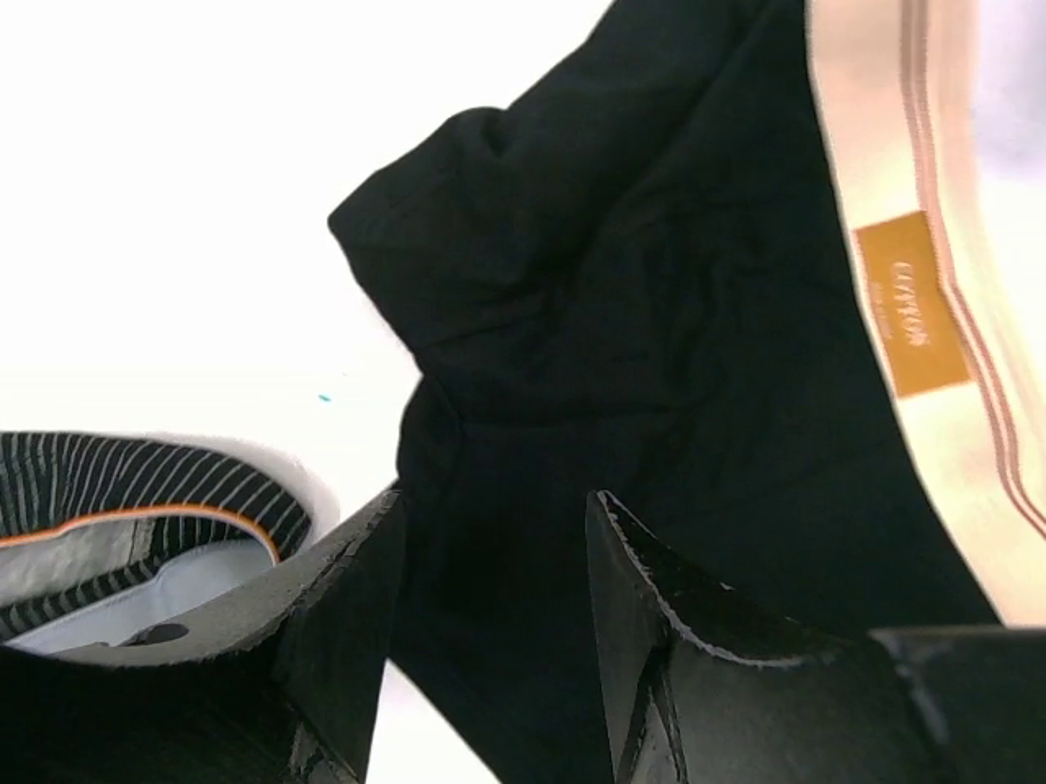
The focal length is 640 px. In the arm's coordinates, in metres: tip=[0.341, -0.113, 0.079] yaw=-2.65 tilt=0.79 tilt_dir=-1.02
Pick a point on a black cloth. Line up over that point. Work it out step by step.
Black cloth: pixel (605, 262)
Going straight down, the gripper lands at: (514, 463)
Offset right in the image ≈ 0.029 m
Offset up in the image ≈ 0.064 m
Image right, in the arm's axes = (cos(yaw), sin(yaw)) = (cos(-2.65), sin(-2.65)) = (-0.882, -0.472)
Image up, in the arm's axes = (-sin(yaw), cos(yaw)) = (0.472, -0.882)
Move = offset right * image right + offset up * image up = 0.029 * (-0.882, -0.472) + 0.064 * (0.472, -0.882) = (0.005, -0.070) m
Target = tip + move = (0.341, -0.113) + (0.005, -0.070) = (0.346, -0.183) m
Length of the move = sqrt(0.005^2 + (-0.070)^2) = 0.070 m
Lined up before the move (within 0.02 m)? 0.070 >= 0.02, so no
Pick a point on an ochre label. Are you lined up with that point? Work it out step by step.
Ochre label: pixel (917, 327)
Going straight down, the gripper lands at: (514, 463)
Offset right in the image ≈ 0.131 m
Offset up in the image ≈ 0.045 m
Image right, in the arm's axes = (cos(yaw), sin(yaw)) = (cos(-2.65), sin(-2.65)) = (-0.882, -0.472)
Image up, in the arm's axes = (-sin(yaw), cos(yaw)) = (0.472, -0.882)
Move = offset right * image right + offset up * image up = 0.131 * (-0.882, -0.472) + 0.045 * (0.472, -0.882) = (-0.094, -0.102) m
Target = tip + move = (0.341, -0.113) + (-0.094, -0.102) = (0.247, -0.215) m
Length of the move = sqrt((-0.094)^2 + (-0.102)^2) = 0.139 m
Lined up (within 0.02 m)? 0.139 >= 0.02, so no
